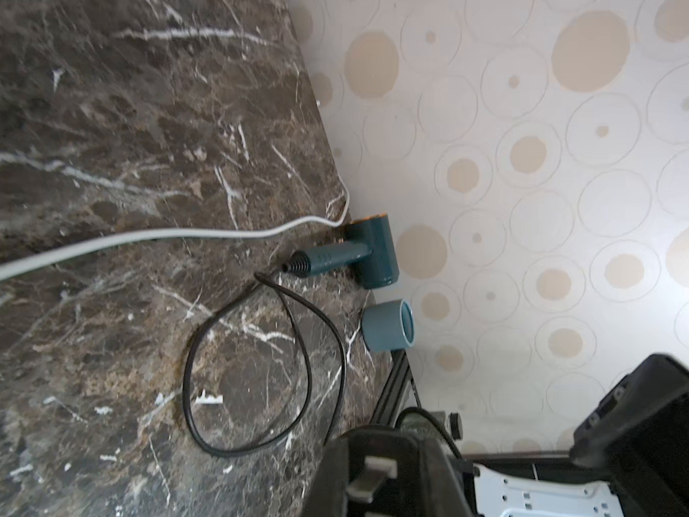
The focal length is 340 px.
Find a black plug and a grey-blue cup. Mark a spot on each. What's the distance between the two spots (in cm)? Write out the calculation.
Black plug: pixel (378, 472), depth: about 8.7 cm
Grey-blue cup: pixel (389, 326), depth: about 55.2 cm
Gap in the image plane: about 4.7 cm
Depth gap = 55.2 - 8.7 = 46.5 cm
Total distance = sqrt(gap in the image plane^2 + depth gap^2) = sqrt(4.7^2 + 46.5^2) = 46.7 cm
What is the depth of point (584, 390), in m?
0.660
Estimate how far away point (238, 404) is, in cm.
30.6
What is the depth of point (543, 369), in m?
0.672
